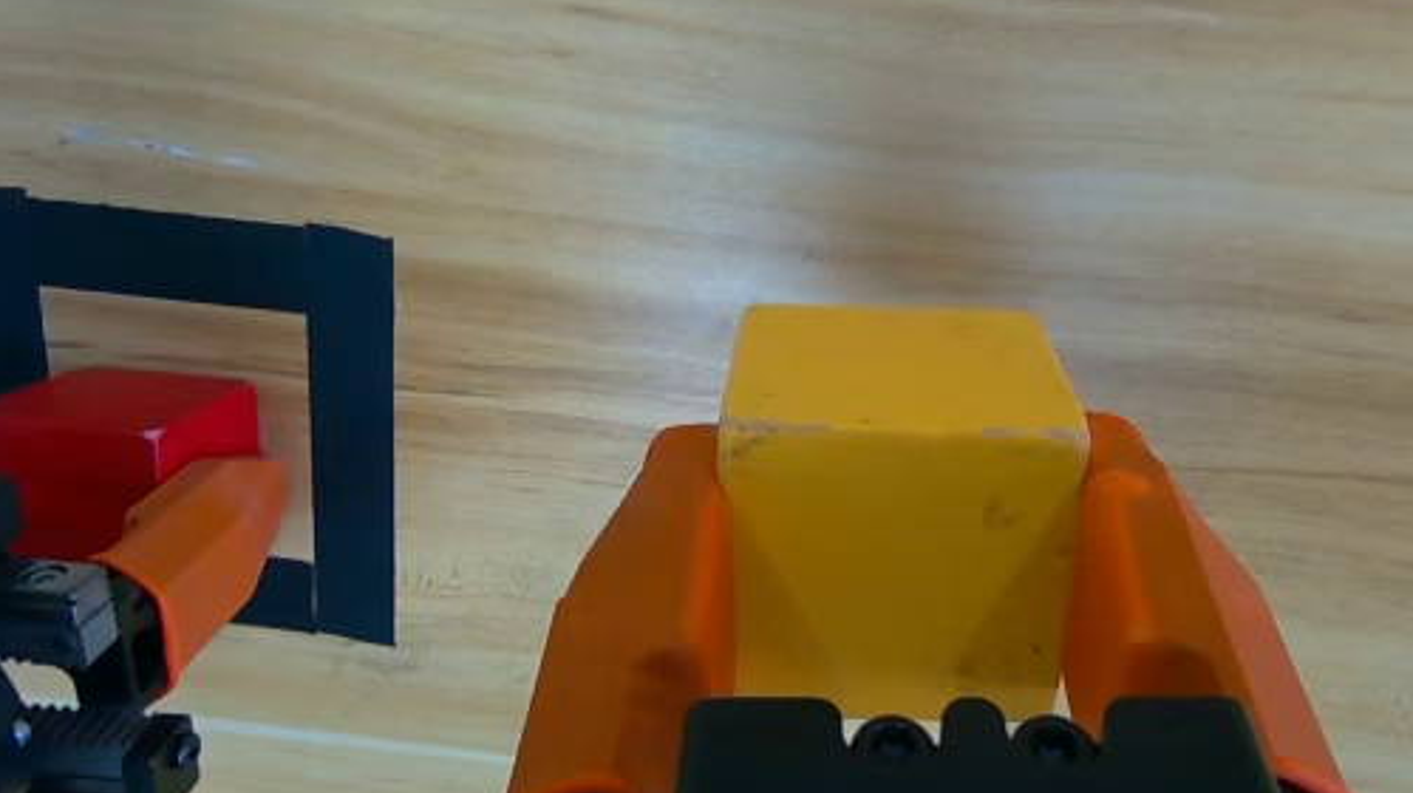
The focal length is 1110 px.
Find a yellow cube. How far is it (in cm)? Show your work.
Position in the image: (899, 443)
Opposite edges: (730, 509), (1076, 515)
Span in the image = sqrt((1076 - 730)^2 + (515 - 509)^2) = 346 px
Actual span: about 4.0 cm
Distance from the camera = focal length * actual span / span in the image = 1110 * 4.0 / 346 = 12.8 cm
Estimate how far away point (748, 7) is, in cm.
22.6
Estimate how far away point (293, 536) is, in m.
0.266
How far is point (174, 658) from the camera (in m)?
0.199
